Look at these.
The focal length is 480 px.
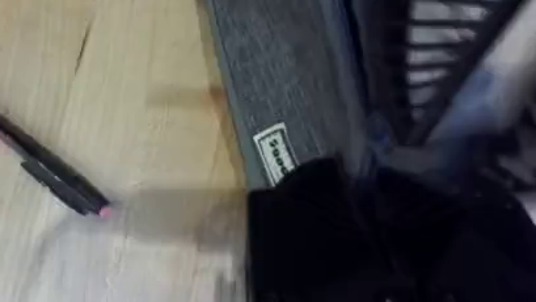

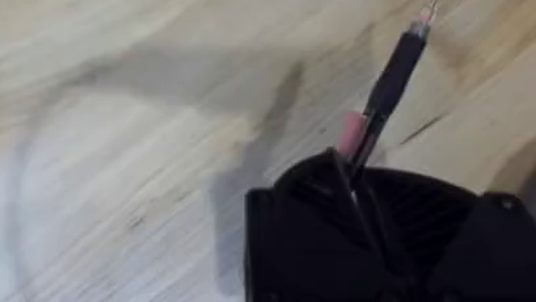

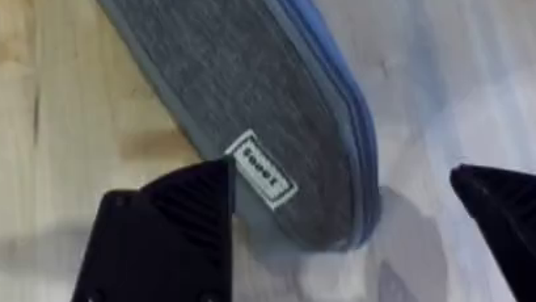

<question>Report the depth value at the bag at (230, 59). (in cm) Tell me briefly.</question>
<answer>21.2 cm from the camera.</answer>
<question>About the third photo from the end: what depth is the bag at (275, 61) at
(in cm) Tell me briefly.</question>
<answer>Maybe 21.3 cm.</answer>
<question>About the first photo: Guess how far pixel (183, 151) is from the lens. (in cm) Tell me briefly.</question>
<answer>Depth: 27.2 cm.</answer>
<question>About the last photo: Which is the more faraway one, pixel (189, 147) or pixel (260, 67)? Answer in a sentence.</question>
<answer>Pixel (189, 147) is further away.</answer>
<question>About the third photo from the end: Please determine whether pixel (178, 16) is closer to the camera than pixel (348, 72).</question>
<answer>no</answer>
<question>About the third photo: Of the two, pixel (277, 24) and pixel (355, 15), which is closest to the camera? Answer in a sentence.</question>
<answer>Pixel (277, 24) sits closer.</answer>
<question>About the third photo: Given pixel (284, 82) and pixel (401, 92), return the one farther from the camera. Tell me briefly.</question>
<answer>Pixel (401, 92).</answer>
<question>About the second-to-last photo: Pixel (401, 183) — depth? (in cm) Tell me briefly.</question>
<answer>Close to 17.2 cm.</answer>
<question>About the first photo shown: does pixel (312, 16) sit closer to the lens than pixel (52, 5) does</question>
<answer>yes</answer>
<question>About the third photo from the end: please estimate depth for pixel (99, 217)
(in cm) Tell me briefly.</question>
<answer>Around 26.1 cm.</answer>
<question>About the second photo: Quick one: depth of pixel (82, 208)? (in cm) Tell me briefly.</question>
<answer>27.1 cm, roughly.</answer>
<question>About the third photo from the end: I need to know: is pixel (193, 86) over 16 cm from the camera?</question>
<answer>yes</answer>
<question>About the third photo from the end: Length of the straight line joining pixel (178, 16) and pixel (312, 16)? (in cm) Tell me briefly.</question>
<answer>Somewhere around 12.0 cm.</answer>
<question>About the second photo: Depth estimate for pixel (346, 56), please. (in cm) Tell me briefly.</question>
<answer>28.3 cm from the camera.</answer>
